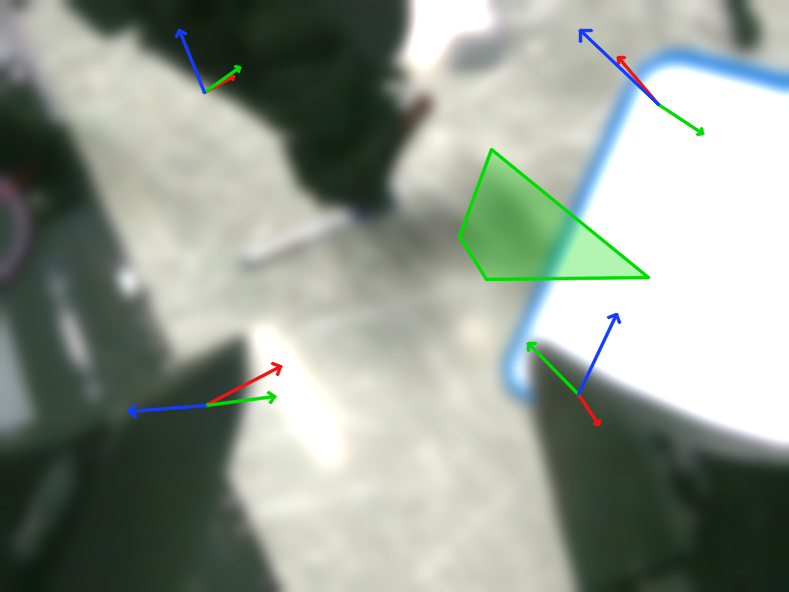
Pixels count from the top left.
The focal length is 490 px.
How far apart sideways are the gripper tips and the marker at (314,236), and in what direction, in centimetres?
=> left: 7.2 centimetres
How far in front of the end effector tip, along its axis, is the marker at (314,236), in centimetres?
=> 21.9 centimetres
